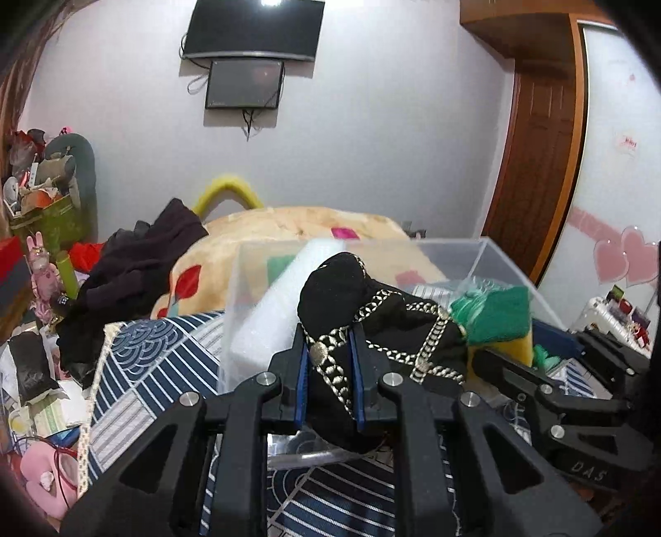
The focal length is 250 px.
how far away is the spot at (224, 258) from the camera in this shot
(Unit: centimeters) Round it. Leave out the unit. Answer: 51
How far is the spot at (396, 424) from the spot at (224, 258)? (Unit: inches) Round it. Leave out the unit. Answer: 20
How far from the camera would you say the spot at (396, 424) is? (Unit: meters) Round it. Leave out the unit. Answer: 0.06
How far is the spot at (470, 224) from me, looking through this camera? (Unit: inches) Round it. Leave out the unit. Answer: 83
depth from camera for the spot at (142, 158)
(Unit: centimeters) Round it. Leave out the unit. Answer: 105
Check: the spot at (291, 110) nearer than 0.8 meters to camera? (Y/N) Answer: N.
